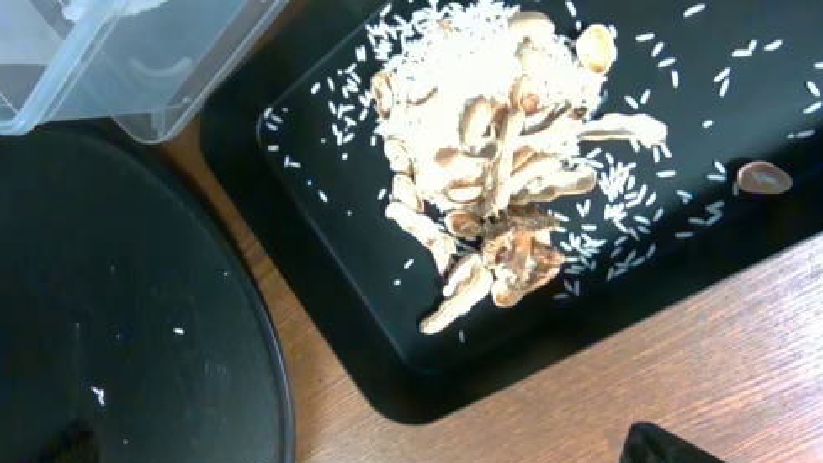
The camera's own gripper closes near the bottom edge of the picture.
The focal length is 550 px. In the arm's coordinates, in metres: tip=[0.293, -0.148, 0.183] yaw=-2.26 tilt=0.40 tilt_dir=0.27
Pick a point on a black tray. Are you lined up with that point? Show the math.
Black tray: at (340, 250)
Where the gripper would land: (478, 256)
Offset right in the picture ≈ -0.075 m
Offset up in the picture ≈ -0.007 m
Picture right, in the arm's axes = (cos(yaw), sin(yaw)) = (cos(-2.26), sin(-2.26)) = (-0.636, -0.772)
Picture up, in the arm's axes = (-sin(yaw), cos(yaw)) = (0.772, -0.636)
Move = offset right × picture right + offset up × picture up = -0.075 × (-0.636, -0.772) + (-0.007) × (0.772, -0.636) = (0.042, 0.062) m
Goal = tip + move = (0.293, -0.148) + (0.042, 0.062) = (0.335, -0.086) m
Distance to move = √(0.042² + 0.062²) = 0.075 m
Lined up (within 0.02 m)? 0.075 ≥ 0.02, so no
